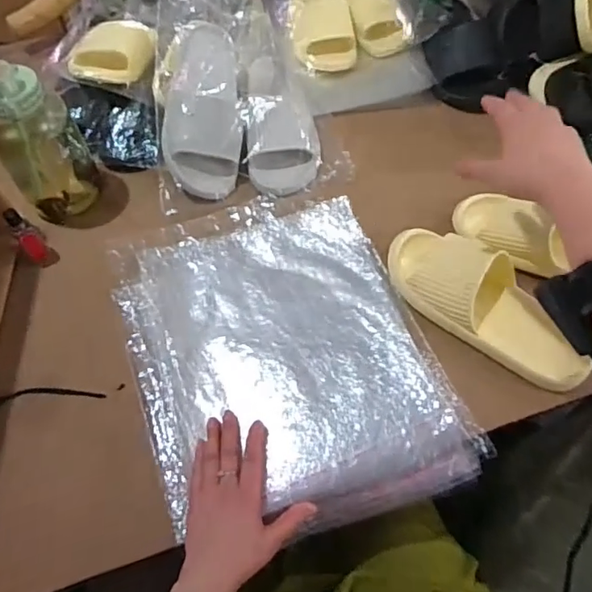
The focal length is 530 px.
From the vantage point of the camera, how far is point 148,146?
32.10 inches

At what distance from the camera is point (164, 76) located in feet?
2.616

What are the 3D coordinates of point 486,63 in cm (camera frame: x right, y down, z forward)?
(32.2, -39.3, 89.0)

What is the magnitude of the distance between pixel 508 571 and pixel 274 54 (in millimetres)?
917

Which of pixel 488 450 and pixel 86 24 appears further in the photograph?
pixel 86 24

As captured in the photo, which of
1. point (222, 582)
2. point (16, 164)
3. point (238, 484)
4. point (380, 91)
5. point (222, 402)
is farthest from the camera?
point (380, 91)

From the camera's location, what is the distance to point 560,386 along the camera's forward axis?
596 mm

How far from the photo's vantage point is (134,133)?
2.690 feet

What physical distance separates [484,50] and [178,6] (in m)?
0.505

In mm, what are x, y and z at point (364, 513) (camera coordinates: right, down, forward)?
(73, 232, 563)

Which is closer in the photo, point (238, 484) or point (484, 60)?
point (238, 484)

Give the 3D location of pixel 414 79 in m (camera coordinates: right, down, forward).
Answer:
(0.195, -0.357, 0.870)

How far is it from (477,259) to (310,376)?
0.809ft

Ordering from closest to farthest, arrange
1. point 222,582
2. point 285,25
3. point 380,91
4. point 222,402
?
point 222,582, point 222,402, point 380,91, point 285,25

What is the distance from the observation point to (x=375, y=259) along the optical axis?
0.702 m

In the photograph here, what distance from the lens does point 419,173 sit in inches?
31.18

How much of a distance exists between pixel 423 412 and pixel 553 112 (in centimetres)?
33.6

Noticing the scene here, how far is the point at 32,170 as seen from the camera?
27.72 inches

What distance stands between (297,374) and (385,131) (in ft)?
1.405

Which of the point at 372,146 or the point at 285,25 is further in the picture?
the point at 285,25

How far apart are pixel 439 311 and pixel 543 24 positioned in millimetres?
511

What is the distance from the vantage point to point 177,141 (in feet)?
2.463

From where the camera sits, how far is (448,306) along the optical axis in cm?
63.7
